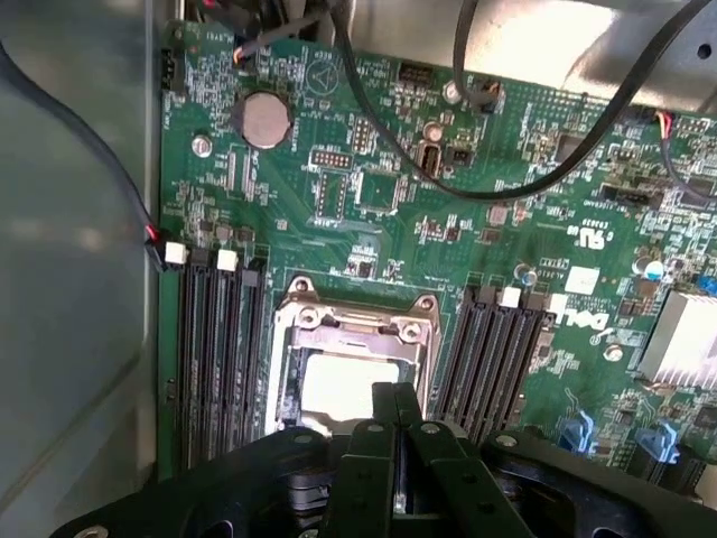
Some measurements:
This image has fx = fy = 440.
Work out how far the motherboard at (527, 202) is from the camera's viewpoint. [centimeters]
About 18.5cm.
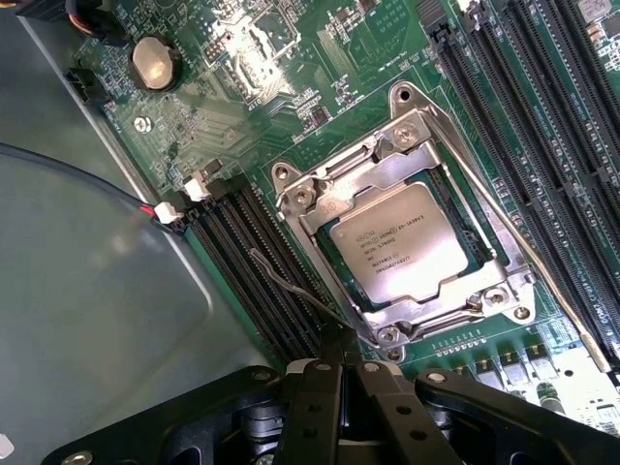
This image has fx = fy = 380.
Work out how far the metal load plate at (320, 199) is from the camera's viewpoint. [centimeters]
About 15.2cm.
